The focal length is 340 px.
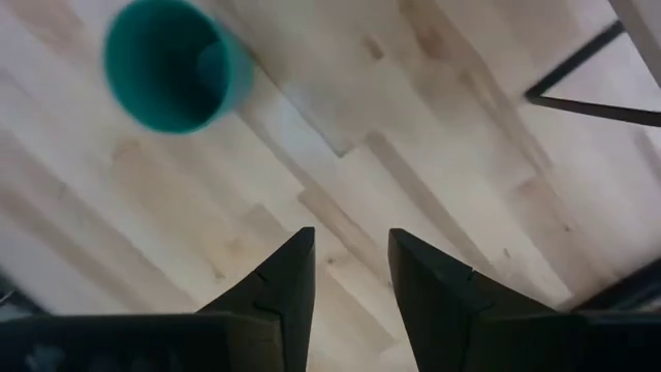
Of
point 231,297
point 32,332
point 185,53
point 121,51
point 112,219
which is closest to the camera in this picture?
point 32,332

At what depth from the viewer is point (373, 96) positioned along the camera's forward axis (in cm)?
29.5

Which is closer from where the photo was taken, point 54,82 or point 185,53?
point 185,53

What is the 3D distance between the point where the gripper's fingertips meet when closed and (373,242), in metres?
0.232

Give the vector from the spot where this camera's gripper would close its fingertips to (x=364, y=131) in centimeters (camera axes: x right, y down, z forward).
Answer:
(2.2, -6.6, 19.5)

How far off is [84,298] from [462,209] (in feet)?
1.357

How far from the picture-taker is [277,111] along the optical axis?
301mm

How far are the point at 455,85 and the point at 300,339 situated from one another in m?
0.272

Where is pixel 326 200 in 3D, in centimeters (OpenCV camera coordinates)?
(-0.1, 1.6, 32.4)

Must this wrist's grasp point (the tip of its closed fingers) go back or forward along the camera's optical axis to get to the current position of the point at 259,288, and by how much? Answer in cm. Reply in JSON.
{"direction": "back", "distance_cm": 4.3}

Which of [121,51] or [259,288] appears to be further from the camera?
[121,51]

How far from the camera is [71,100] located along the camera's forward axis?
1.002ft

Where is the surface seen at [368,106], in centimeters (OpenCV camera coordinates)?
(3.5, -6.8, 29.7)

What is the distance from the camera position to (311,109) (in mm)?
300

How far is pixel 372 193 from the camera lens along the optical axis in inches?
12.61

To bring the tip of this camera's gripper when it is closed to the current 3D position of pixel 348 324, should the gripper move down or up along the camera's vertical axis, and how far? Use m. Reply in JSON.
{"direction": "down", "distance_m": 0.135}

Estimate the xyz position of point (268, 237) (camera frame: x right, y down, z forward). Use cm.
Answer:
(-6.0, 5.3, 33.8)

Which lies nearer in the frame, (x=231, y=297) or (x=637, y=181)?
(x=231, y=297)

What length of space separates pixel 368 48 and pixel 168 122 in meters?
0.170

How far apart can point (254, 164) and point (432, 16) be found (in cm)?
20.0

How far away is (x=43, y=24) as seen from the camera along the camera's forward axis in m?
0.288

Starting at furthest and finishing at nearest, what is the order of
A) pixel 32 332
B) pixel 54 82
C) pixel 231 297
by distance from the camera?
pixel 54 82 → pixel 231 297 → pixel 32 332

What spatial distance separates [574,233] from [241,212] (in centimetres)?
32.6

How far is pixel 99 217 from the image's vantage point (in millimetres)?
339

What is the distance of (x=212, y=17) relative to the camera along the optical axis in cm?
28.0

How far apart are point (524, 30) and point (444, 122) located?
0.313 feet

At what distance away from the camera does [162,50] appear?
0.239 m
